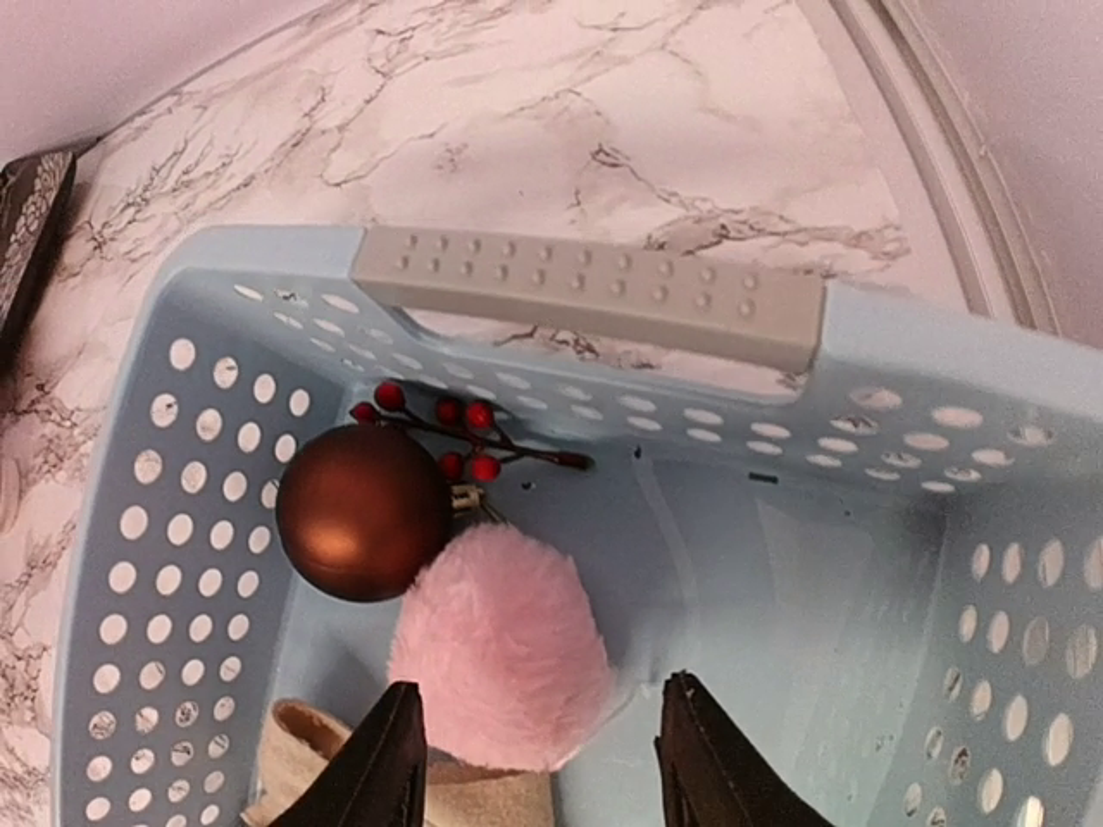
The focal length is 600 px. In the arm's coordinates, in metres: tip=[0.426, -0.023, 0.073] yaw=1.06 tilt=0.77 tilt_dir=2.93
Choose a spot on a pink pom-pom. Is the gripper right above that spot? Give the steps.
Pink pom-pom: pixel (500, 645)
Spot straight below the gripper: (577, 682)
Gap right in the image: about -0.013 m
Gap up in the image: about 0.010 m
Image right, in the arm's axes = (cos(yaw), sin(yaw)) = (cos(1.06), sin(1.06)) = (0.489, 0.872)
Image up, in the arm's axes = (-sin(yaw), cos(yaw)) = (-0.872, 0.489)
Move = gap right * image right + gap up * image up = -0.013 * (0.489, 0.872) + 0.010 * (-0.872, 0.489) = (-0.015, -0.006) m
Target = tip + move = (0.426, -0.023) + (-0.015, -0.006) = (0.411, -0.029) m
Distance to move = sqrt((-0.015)^2 + (-0.006)^2) = 0.016 m
Lined up (within 0.02 m)? 0.016 < 0.02, so yes
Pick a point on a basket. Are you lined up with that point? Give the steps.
Basket: pixel (867, 555)
Spot straight below the gripper: (577, 682)
Gap right in the image: about 0.071 m
Gap up in the image: about 0.024 m
Image right, in the arm's axes = (cos(yaw), sin(yaw)) = (cos(1.06), sin(1.06)) = (0.489, 0.872)
Image up, in the arm's axes = (-sin(yaw), cos(yaw)) = (-0.872, 0.489)
Move = gap right * image right + gap up * image up = 0.071 * (0.489, 0.872) + 0.024 * (-0.872, 0.489) = (0.014, 0.074) m
Target = tip + move = (0.426, -0.023) + (0.014, 0.074) = (0.440, 0.051) m
Distance to move = sqrt(0.014^2 + 0.074^2) = 0.075 m
Lined up (within 0.02 m)? 0.075 >= 0.02, so no
